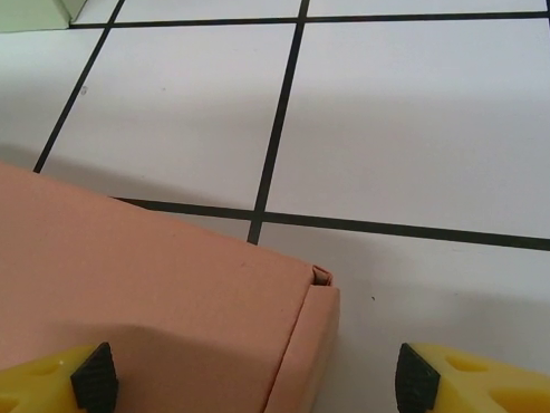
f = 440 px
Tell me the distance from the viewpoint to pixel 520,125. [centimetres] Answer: around 15.7 centimetres
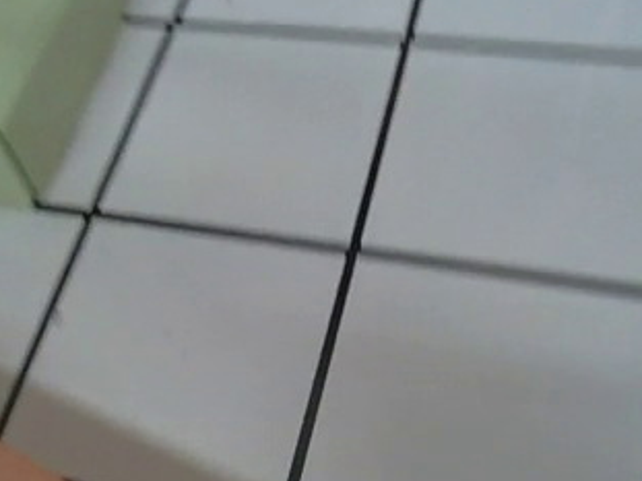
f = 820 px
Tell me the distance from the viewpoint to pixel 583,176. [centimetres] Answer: around 29.0 centimetres
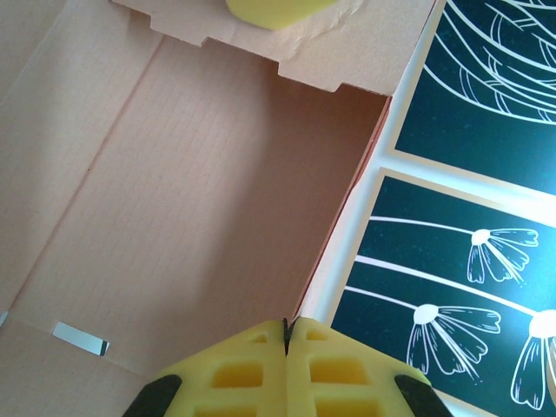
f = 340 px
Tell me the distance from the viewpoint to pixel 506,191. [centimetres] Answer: around 50.6 centimetres
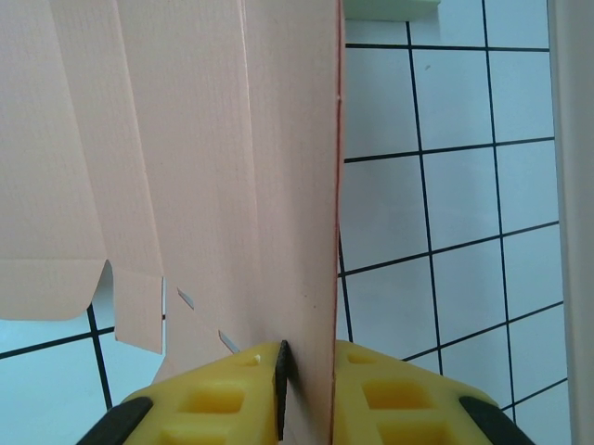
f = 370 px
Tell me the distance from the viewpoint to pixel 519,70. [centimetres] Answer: around 39.9 centimetres
